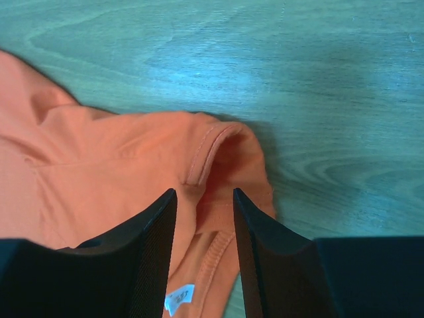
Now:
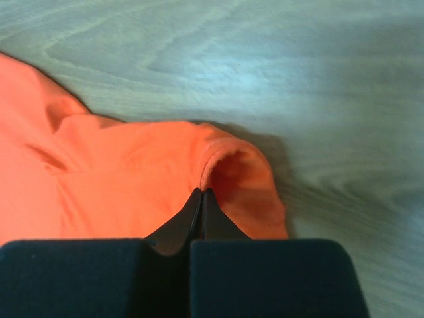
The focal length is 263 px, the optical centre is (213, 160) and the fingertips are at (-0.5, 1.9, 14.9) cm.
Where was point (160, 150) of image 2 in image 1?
[155, 141]
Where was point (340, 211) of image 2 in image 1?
[321, 193]
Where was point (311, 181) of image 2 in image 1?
[298, 169]
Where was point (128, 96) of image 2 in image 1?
[123, 89]
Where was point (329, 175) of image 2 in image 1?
[313, 163]
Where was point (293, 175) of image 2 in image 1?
[281, 164]
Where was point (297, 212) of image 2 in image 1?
[284, 196]
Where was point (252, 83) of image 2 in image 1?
[247, 81]
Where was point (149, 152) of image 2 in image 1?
[143, 143]
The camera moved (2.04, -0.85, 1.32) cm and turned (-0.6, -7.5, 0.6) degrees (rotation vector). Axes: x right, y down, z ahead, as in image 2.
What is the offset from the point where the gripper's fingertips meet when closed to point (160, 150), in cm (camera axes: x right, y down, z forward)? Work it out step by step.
Match in image 1: (155, 141)
Lens distortion: small
Without the rotation = (155, 141) rotated by (0.6, 7.5, -0.6) degrees = (190, 139)
Parallax in x = 190 - 160 = 30 px
Pixels from centre = 190 - 213 = -23 px
Depth = (focal length · move right - pixels from centre · move ahead) / parallax = (263 · 2.04 - (-23) · 1.32) / 30 = (536.52 - (-30.36)) / 30 = 566.88 / 30 = 18.9 cm
Right of the camera = (x - centre x) · depth / focal length = (160 - 213) · 18.9 / 263 = -3.8 cm
Down from the camera = (y - centre y) · depth / focal length = (150 - 160) · 18.9 / 263 = -0.7 cm
Offset = (right, down, depth) - fingertips = (-3.8, -0.7, 18.9) - (-0.5, 1.9, 14.9) = (-3.3, -2.6, 4.0) cm
Between the fingers? no
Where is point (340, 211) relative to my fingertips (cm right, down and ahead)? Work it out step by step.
Match in image 1: (321, 193)
Lens distortion: small
Without the rotation = (321, 193) rotated by (0.6, 7.5, -0.6) degrees = (364, 191)
Parallax in x = 364 - 340 = 24 px
Pixels from centre = 364 - 213 = 151 px
Depth = (focal length · move right - pixels from centre · move ahead) / parallax = (263 · 2.04 - 151 · 1.32) / 24 = (536.52 - 199.32) / 24 = 337.2 / 24 = 14.0 cm
Right of the camera = (x - centre x) · depth / focal length = (340 - 213) · 14.0 / 263 = 6.8 cm
Down from the camera = (y - centre y) · depth / focal length = (211 - 160) · 14.0 / 263 = 2.7 cm
Offset = (right, down, depth) - fingertips = (6.8, 2.7, 14.0) - (-0.5, 1.9, 14.9) = (7.3, 0.8, -0.9) cm
Between the fingers? no
